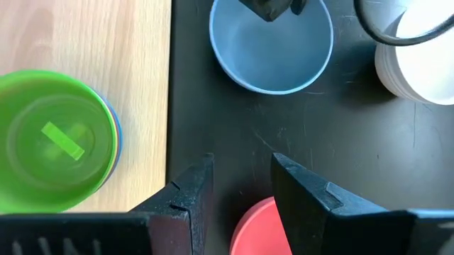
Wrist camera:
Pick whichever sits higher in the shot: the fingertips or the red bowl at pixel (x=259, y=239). The fingertips are higher in the shot.
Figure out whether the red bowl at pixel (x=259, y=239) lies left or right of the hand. Right for the red bowl at pixel (x=259, y=239).
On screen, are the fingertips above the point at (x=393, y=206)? Yes.
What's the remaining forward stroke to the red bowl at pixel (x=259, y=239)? Something like 14.0 cm.
